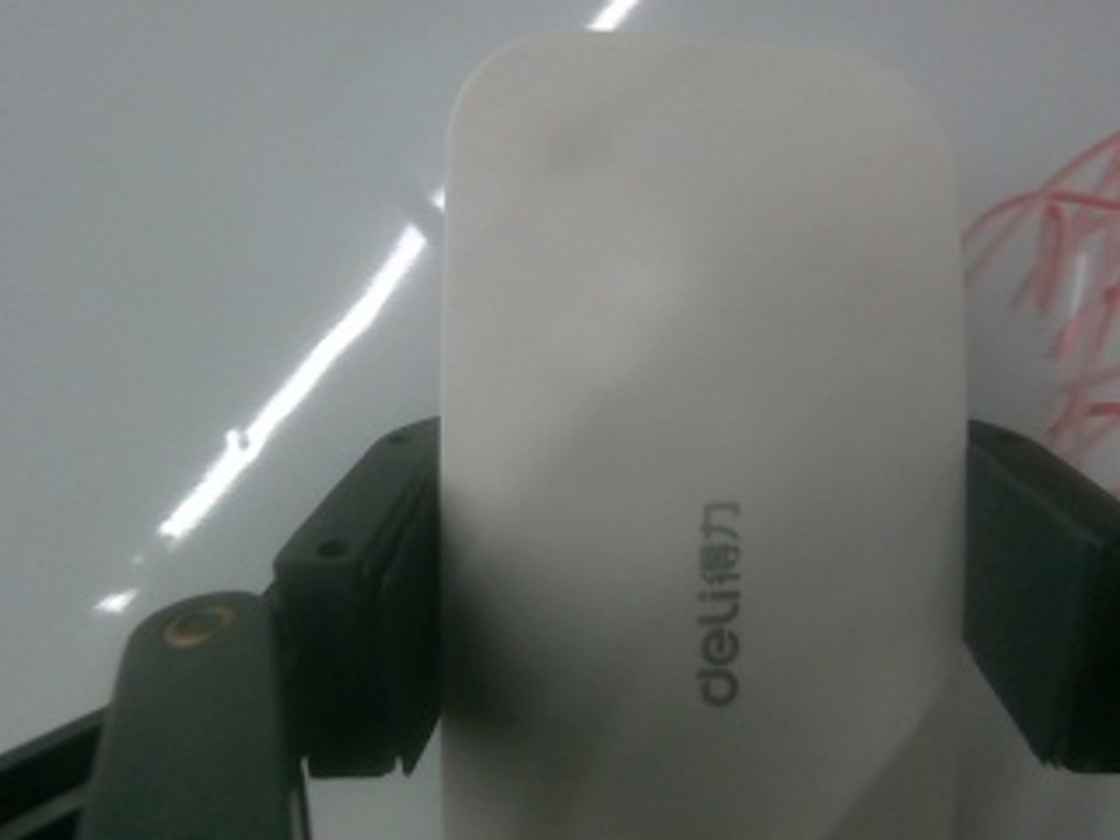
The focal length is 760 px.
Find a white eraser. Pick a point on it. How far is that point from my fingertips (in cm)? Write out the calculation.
Where the fingertips would meet: at (688, 470), depth: about 11.4 cm
White eraser: at (701, 299), depth: about 8.5 cm
Ahead = object depth - fingertip depth = 8.5 - 11.4 = -2.9 cm
Right of the fingertips: about -0.1 cm
Down from the fingertips: about -2.1 cm
Distance = sqrt(ahead^2 + right^2 + down^2) = sqrt((-2.9)^2 + (-0.1)^2 + (-2.1)^2) = 3.6 cm
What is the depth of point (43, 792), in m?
0.062
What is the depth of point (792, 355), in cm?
8.5
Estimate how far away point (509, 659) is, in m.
0.083
